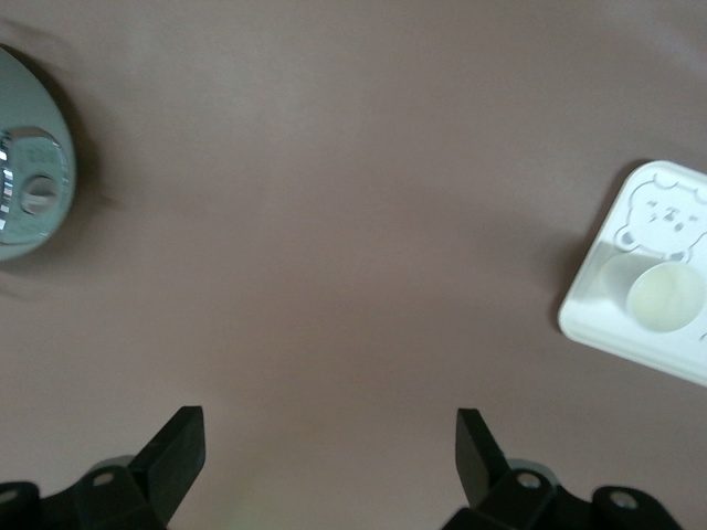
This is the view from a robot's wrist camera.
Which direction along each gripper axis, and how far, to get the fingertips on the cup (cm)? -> right: 31.1, up: 1.7 and forward: 25.9
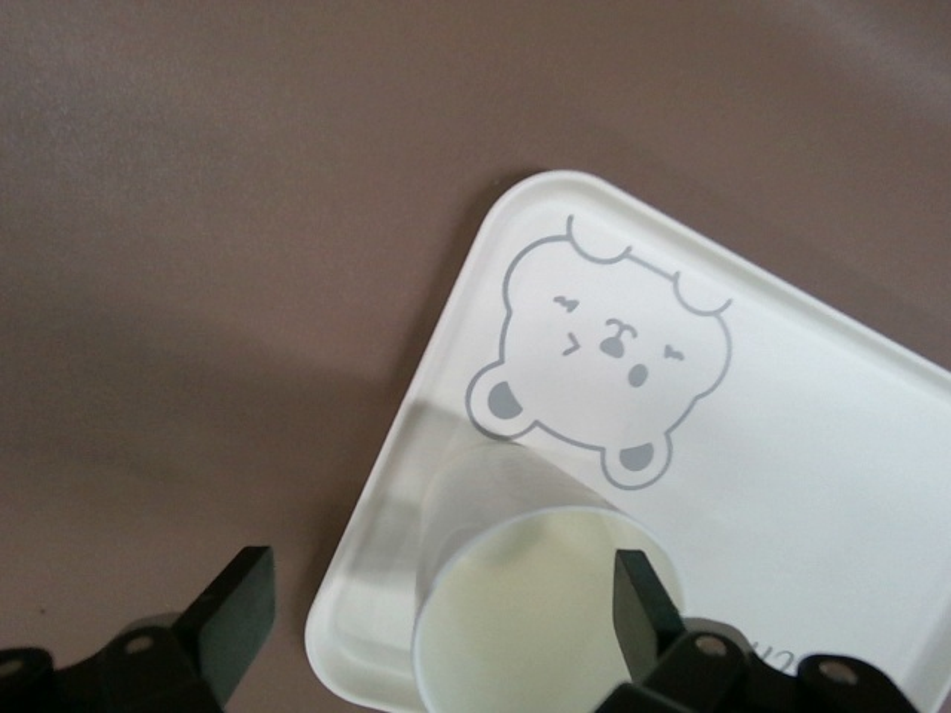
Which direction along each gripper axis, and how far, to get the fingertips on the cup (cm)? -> right: 2.2, down: 3.3 and forward: 3.0
